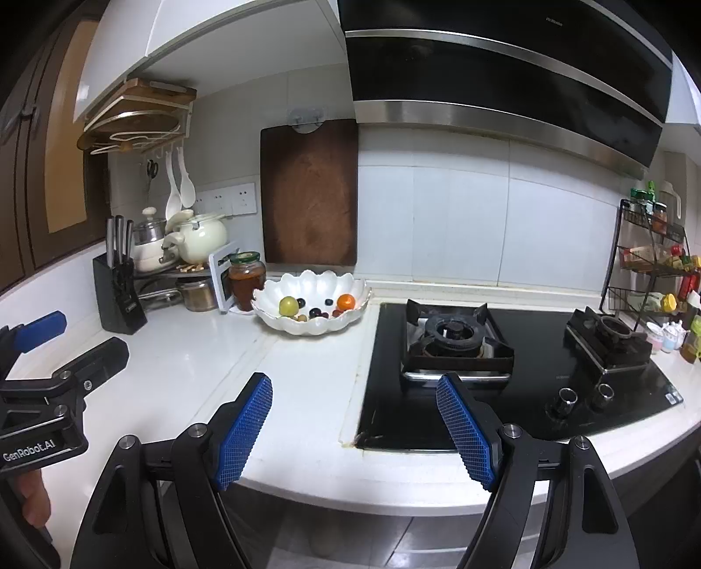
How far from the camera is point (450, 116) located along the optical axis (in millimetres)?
451

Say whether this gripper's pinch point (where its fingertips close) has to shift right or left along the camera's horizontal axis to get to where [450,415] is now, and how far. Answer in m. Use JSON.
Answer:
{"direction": "right", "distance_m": 0.037}

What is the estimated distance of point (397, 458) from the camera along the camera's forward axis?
30.0 cm

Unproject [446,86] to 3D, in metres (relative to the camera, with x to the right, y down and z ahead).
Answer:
(0.190, -0.440, 0.401)

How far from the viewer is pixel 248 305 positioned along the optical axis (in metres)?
0.670

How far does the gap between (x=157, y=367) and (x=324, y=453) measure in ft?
1.330

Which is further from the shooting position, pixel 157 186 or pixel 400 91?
pixel 157 186

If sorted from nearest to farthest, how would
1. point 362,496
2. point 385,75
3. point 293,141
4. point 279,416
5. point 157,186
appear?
1. point 362,496
2. point 279,416
3. point 385,75
4. point 293,141
5. point 157,186

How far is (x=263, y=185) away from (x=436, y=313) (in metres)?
0.549

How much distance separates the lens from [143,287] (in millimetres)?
710

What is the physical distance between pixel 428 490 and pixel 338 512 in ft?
0.405

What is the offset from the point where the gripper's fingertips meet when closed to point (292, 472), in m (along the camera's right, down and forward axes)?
(-0.078, 0.177, 0.151)

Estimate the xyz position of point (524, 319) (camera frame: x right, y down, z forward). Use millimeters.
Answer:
(441, 48, 601)

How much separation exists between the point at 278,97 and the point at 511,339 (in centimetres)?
84.8

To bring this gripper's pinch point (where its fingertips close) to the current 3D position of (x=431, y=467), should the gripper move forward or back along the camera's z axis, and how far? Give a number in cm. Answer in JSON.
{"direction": "forward", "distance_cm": 15.3}

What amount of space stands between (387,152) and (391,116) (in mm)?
122

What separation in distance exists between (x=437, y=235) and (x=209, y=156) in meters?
0.716

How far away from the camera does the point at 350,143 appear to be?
0.578 meters

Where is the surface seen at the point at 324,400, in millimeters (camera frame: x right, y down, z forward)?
(-45, 156, 401)

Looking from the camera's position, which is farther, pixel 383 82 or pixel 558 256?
pixel 558 256

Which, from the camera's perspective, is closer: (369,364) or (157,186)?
(369,364)

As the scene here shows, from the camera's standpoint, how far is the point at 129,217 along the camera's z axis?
655mm

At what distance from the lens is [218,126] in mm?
614

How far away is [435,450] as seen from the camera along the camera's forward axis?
0.991ft

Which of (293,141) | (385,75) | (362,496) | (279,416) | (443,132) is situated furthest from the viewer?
(293,141)

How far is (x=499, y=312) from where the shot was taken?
0.637 m

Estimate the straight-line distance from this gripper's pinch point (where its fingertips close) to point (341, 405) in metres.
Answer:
0.290
